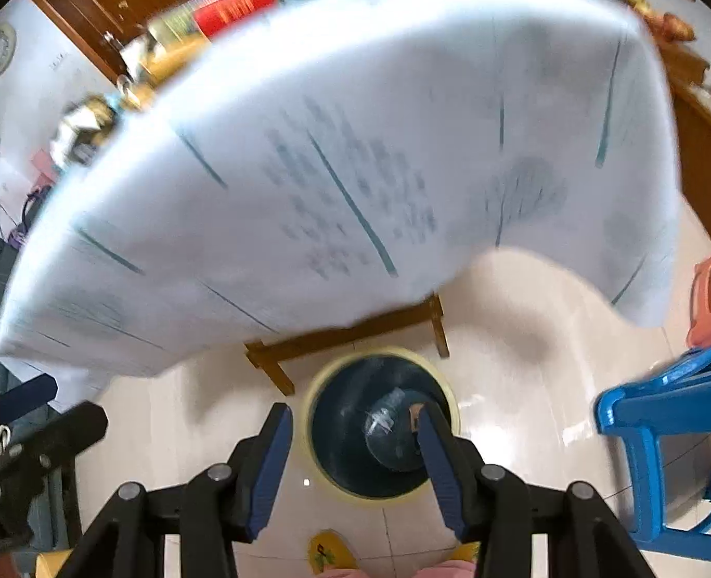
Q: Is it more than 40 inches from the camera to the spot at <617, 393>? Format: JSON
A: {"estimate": false}
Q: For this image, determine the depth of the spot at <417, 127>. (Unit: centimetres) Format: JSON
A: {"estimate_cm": 12}
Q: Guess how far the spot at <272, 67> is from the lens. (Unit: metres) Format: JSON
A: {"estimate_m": 0.10}
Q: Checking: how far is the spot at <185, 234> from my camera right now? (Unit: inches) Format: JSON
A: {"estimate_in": 6}
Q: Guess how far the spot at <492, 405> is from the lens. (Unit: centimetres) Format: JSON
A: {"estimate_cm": 60}
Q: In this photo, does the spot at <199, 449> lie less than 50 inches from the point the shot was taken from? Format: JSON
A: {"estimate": true}
